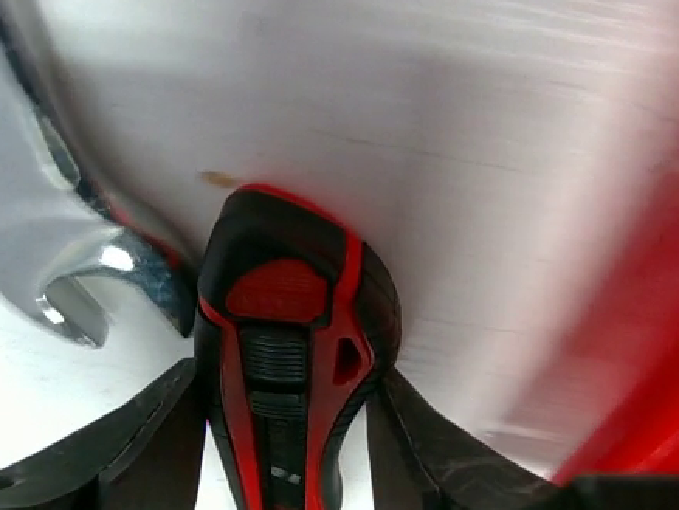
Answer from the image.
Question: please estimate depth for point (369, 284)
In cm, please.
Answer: about 10.9 cm

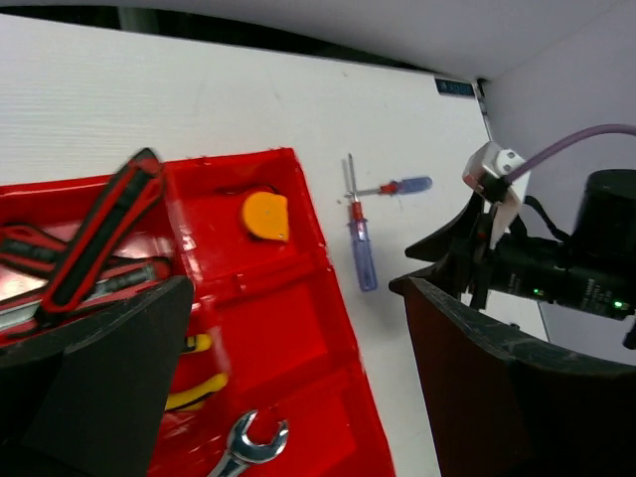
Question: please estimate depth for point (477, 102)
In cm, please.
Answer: about 75.2 cm

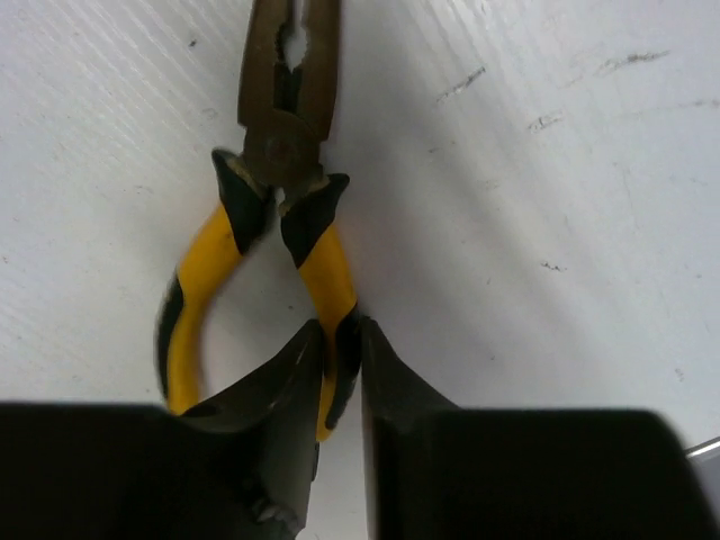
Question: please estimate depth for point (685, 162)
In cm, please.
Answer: about 12.2 cm

